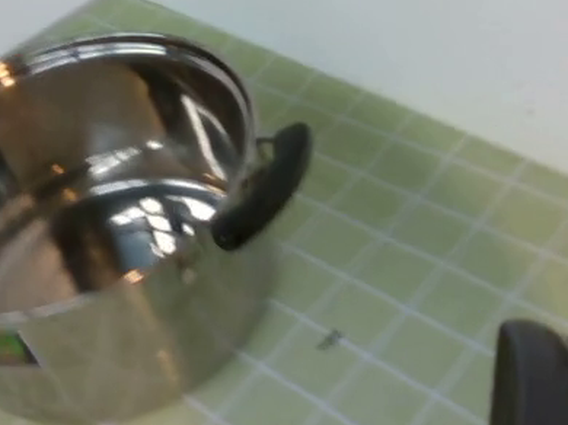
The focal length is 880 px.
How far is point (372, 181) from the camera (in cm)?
64.7
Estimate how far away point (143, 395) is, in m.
0.51
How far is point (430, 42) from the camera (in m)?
0.64
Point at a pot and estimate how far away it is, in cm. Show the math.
Location: (67, 214)
Opposite edges: (71, 42), (84, 422)
Apparent span = sqrt((84 - 71)^2 + (422 - 42)^2) = 380 px
Real span: about 23.7 cm
Depth = focal length * real span / apparent span = 880 * 23.7 / 380 = 54.9 cm
